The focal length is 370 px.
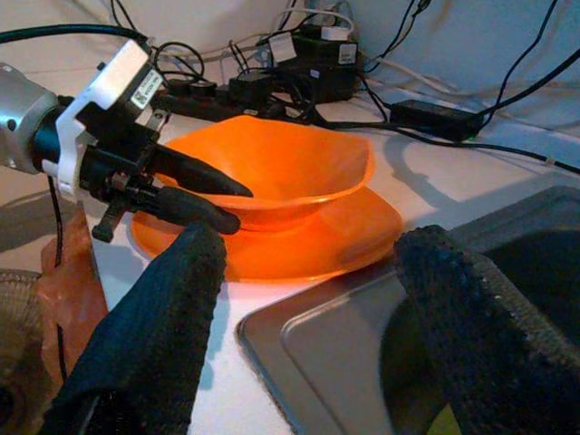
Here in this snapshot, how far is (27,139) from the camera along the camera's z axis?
0.736 feet

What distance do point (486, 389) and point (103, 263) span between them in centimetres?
28.7

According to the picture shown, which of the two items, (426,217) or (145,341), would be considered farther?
(426,217)

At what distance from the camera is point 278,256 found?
0.936 feet

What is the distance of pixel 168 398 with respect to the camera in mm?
63

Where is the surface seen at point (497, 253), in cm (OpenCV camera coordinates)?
(19.1, 3.9, 32.2)

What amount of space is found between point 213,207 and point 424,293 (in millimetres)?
179

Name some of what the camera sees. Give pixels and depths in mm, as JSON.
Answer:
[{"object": "orange plate", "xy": [298, 250], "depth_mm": 293}]

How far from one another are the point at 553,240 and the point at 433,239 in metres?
0.34

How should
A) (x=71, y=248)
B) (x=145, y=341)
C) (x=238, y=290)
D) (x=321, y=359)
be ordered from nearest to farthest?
(x=145, y=341), (x=321, y=359), (x=238, y=290), (x=71, y=248)

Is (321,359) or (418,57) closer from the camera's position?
(321,359)

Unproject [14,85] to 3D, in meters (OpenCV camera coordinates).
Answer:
(-0.167, -0.077, 0.224)

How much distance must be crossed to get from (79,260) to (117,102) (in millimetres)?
319

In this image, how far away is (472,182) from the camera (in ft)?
1.37

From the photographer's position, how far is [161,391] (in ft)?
0.20

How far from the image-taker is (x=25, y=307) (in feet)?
2.46

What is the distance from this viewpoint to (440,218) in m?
0.35

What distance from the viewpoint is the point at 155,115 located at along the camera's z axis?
26.9 centimetres
